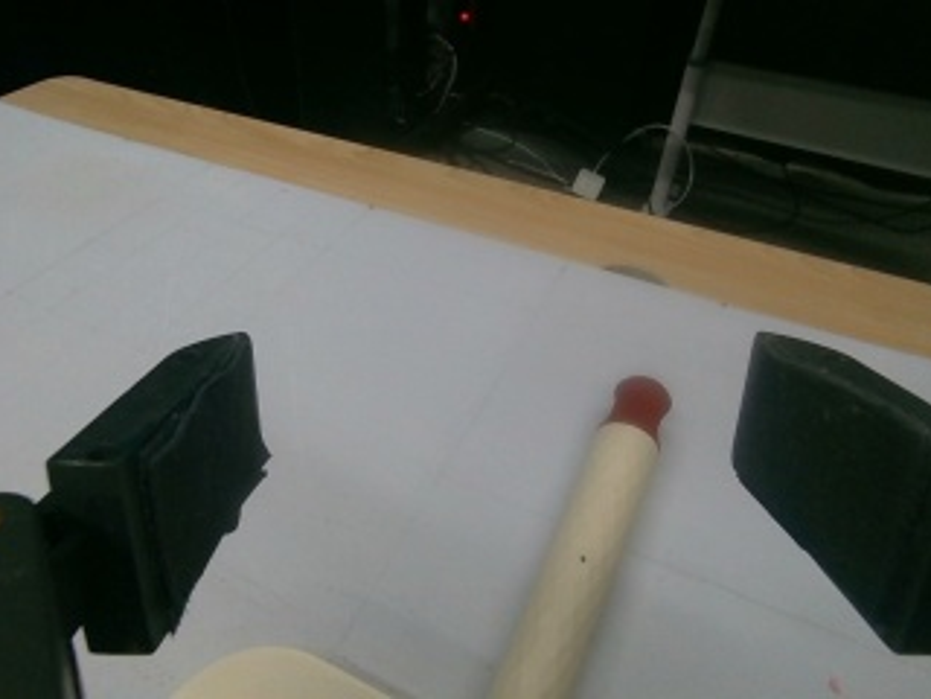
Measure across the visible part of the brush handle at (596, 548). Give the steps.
Physical size ≈ 2.1 cm
Edges: (556, 531), (620, 558)
Size in the image = √((620 − 556)² + (558 − 531)²) = 69 px
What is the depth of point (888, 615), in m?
0.073
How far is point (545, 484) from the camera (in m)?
0.235
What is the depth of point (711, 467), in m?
0.241
